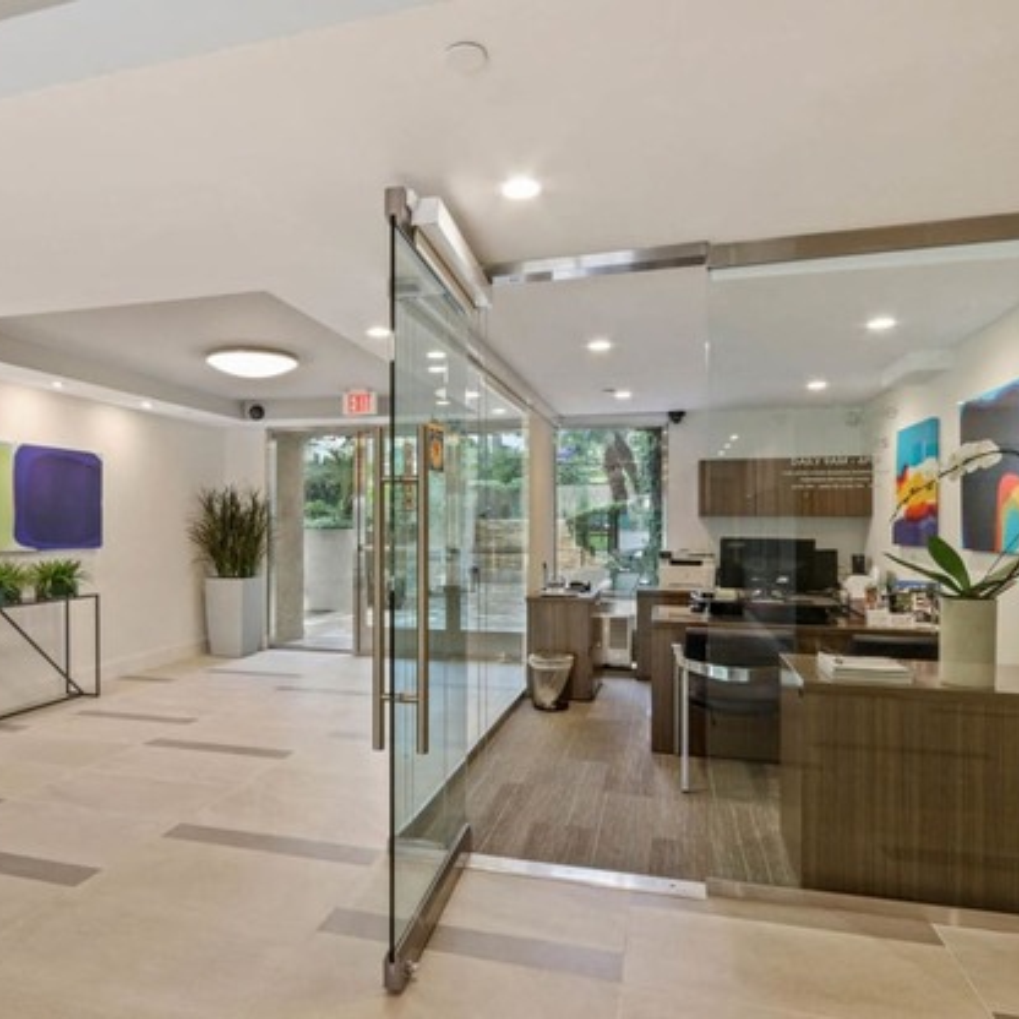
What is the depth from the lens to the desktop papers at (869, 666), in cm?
308.6
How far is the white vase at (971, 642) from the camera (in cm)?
306.4
